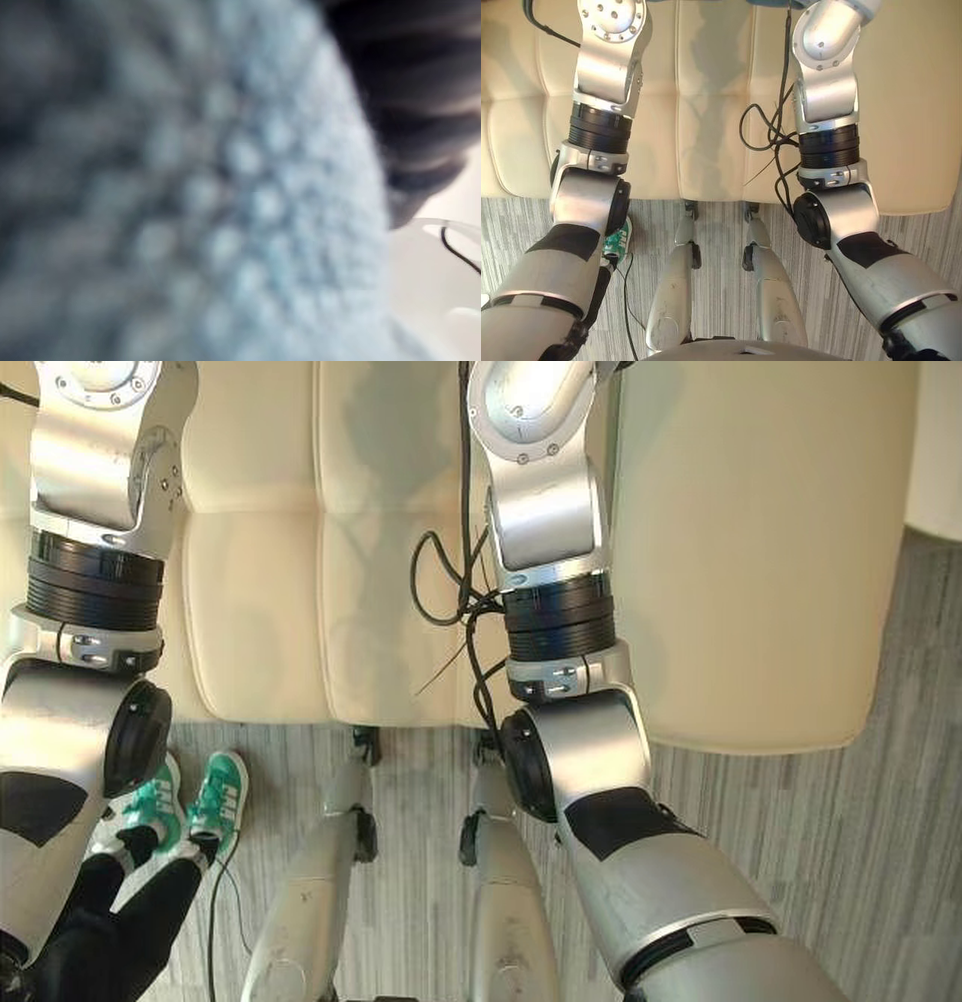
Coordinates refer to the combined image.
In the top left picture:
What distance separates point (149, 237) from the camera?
3.8 cm.

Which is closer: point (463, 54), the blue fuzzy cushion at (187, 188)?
The blue fuzzy cushion at (187, 188).

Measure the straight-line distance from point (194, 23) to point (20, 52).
2.5 cm.

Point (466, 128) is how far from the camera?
9.4 cm.

